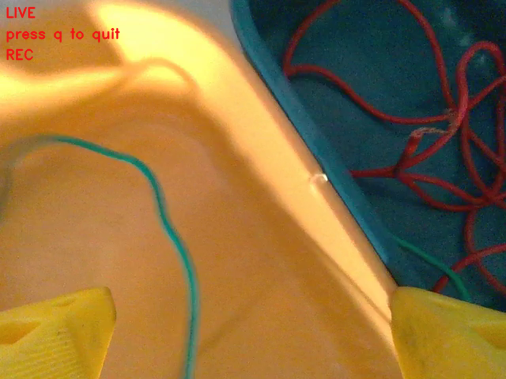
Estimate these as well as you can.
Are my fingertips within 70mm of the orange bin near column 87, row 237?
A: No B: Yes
A
